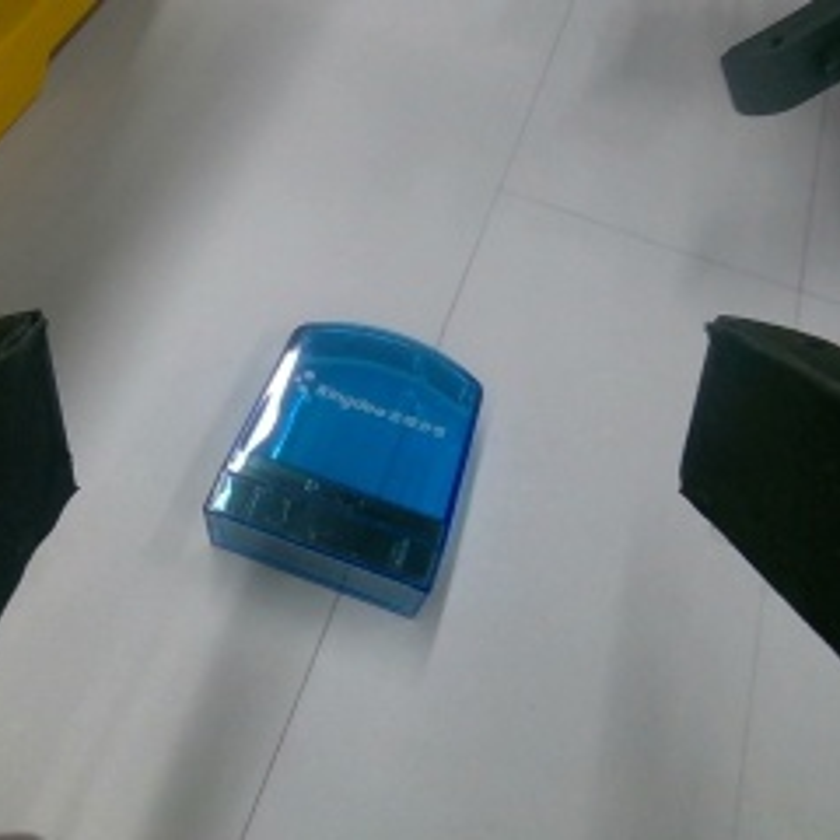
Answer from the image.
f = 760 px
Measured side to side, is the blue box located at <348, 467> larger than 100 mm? Nope
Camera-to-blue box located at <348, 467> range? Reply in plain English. Relative to the camera, the blue box located at <348, 467> sits at a depth of 164 mm.
